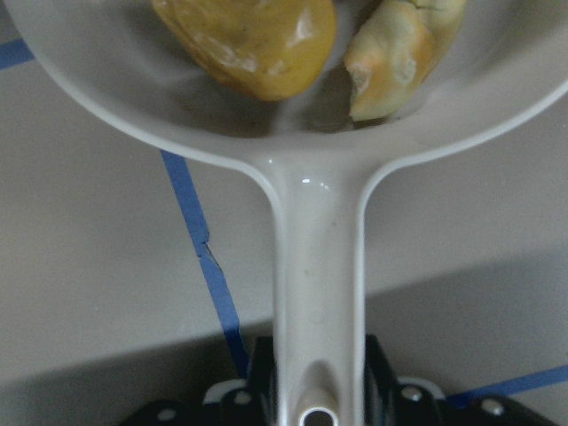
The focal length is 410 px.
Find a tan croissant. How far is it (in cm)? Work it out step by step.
Pixel: (399, 49)
Opposite edges: (363, 24), (428, 75)
Apparent size = √((428 - 363)² + (75 - 24)²) = 83 px
Actual size ≈ 3.3 cm
Distance = focal length × actual size / apparent size = 410 × 3.3 / 83 = 16.3 cm
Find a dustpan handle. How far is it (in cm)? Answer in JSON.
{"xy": [318, 266], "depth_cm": 13.9}
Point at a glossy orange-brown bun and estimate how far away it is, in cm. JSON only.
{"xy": [248, 39], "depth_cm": 14.5}
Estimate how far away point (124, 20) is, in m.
0.170
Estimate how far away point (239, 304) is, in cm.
21.7
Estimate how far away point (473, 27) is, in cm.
17.2
